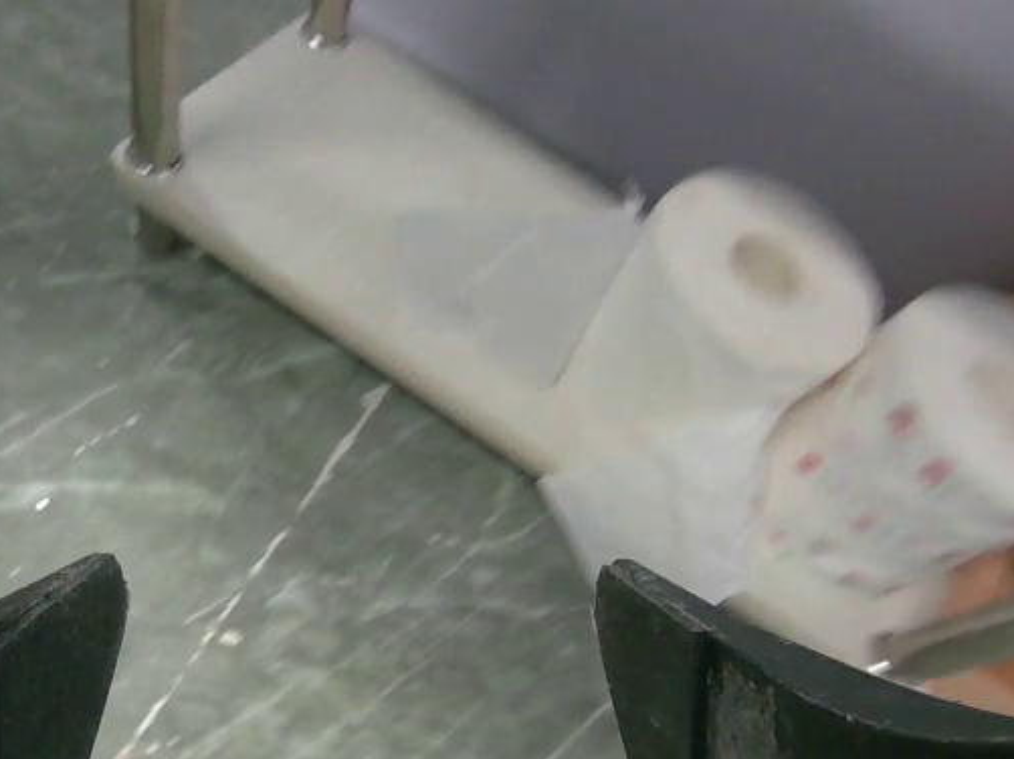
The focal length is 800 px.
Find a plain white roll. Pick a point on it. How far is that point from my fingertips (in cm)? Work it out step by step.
Where the fingertips would meet: pixel (374, 568), depth ~ 14.9 cm
Plain white roll: pixel (742, 297), depth ~ 33.6 cm
Ahead = object depth - fingertip depth = 33.6 - 14.9 = 18.7 cm
Right of the fingertips ~ 15.2 cm
Down from the fingertips ~ -9.4 cm
Total distance = sqrt(ahead**2 + right**2 + down**2) = sqrt(18.7**2 + 15.2**2 + (-9.4)**2) = 25.9 cm
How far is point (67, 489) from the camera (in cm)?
39.6
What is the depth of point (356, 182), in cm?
44.9
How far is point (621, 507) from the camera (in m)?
0.384
